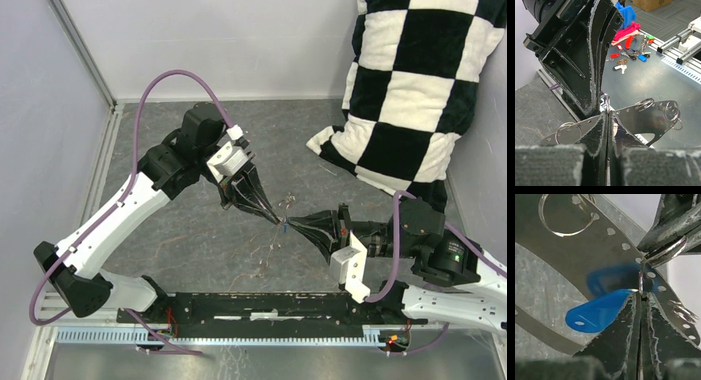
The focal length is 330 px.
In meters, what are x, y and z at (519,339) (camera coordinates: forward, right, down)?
(0.553, -0.139, 0.082)

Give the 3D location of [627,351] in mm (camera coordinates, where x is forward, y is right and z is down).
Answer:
(83, 5, 16)

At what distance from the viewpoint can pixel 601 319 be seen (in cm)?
15.5

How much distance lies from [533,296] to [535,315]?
0.107ft

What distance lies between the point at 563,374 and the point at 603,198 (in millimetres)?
870

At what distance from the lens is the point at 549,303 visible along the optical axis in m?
0.62

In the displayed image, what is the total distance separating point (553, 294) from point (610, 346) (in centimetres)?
55.7

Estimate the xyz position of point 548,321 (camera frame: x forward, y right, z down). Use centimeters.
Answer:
(60.9, -10.3, 6.0)

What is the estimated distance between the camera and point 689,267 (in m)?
1.02

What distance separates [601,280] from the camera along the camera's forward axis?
164mm

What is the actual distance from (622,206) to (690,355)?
0.89m

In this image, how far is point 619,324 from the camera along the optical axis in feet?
0.34

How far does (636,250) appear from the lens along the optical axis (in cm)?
15.5

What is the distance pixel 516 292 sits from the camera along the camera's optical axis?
0.57 meters

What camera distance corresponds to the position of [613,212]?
886mm

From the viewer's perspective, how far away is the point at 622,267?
15.7 cm
